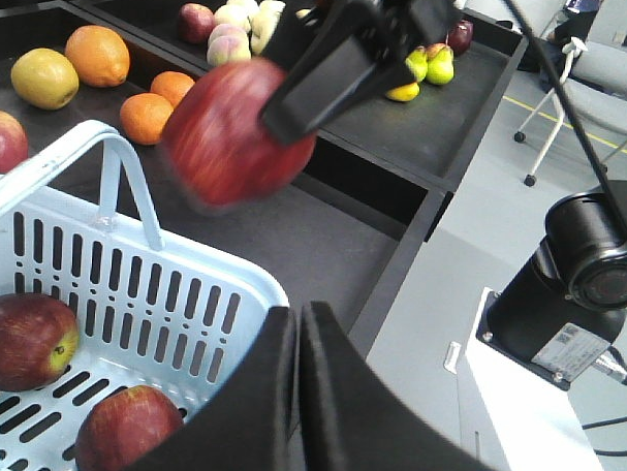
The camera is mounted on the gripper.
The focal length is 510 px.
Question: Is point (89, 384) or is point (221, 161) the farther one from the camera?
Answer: Point (89, 384)

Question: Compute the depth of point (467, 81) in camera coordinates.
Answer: Around 137.3 centimeters

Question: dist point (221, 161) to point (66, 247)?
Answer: Around 18.5 centimeters

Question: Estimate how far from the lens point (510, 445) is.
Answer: Around 44.3 centimeters

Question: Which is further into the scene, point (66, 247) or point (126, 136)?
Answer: Point (126, 136)

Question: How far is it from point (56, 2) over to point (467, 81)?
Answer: Around 99.1 centimeters

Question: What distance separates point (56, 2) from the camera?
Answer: Around 84.5 centimeters

